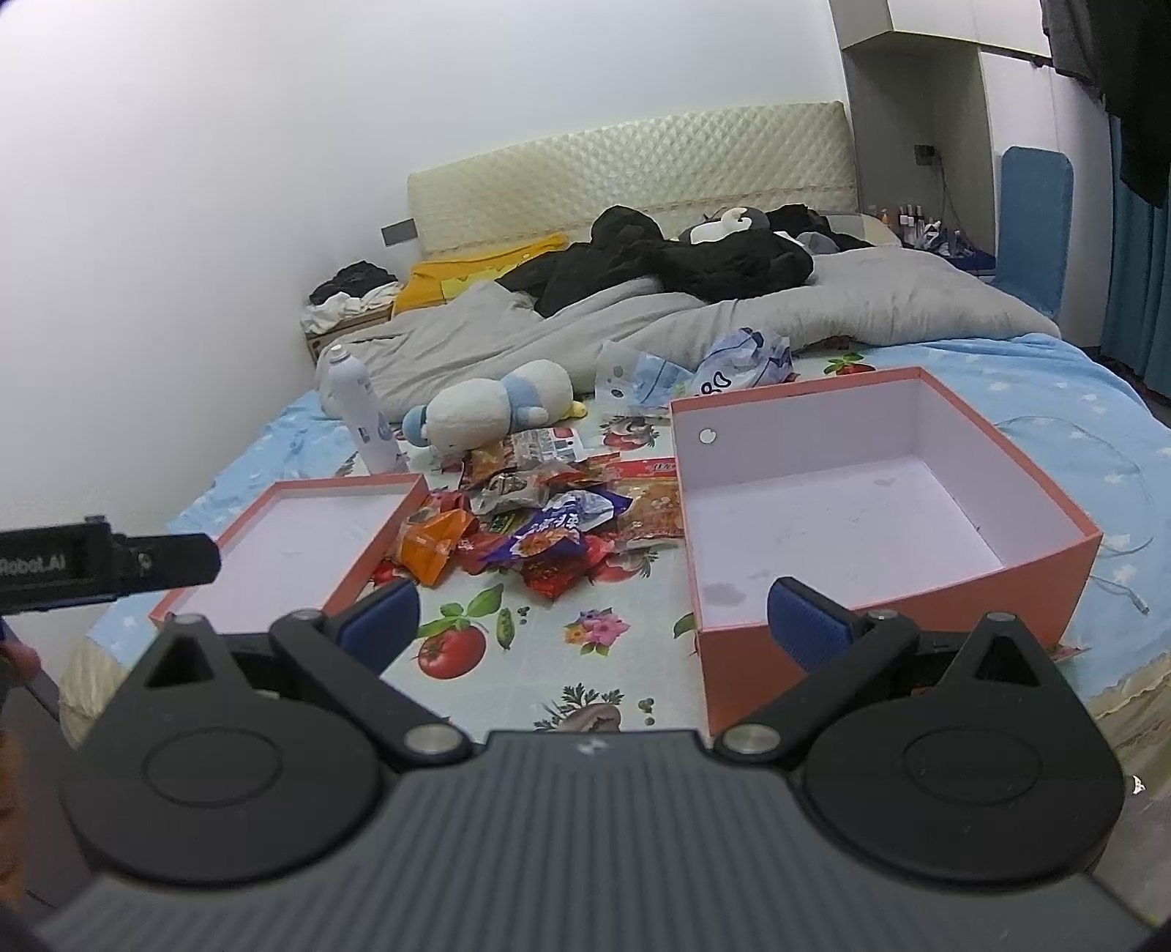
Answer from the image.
> teleop here, will the plush toy at (477,411) fit between the pads at 5 cm open?
nope
> Which one is deeper in the image, the box at (876,491) or the plush toy at (477,411)?
the plush toy
> Quick question, how long is the plush toy at (477,411)?
27.5 cm
